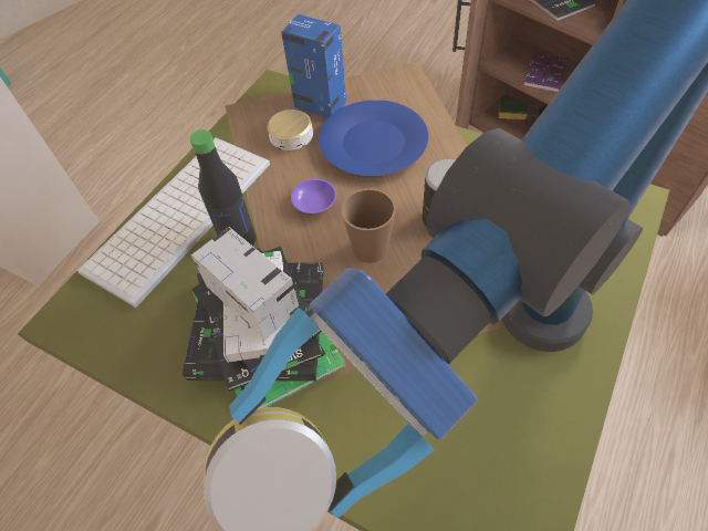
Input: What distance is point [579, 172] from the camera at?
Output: 0.370 m
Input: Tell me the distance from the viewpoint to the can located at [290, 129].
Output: 1.040 m
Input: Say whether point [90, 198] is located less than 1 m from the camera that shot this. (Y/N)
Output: N
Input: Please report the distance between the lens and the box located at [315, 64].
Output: 1.008 m
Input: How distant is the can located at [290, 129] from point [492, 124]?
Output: 1.310 m
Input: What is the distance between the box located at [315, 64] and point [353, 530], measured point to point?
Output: 1.084 m
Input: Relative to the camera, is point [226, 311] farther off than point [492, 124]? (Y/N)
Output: N
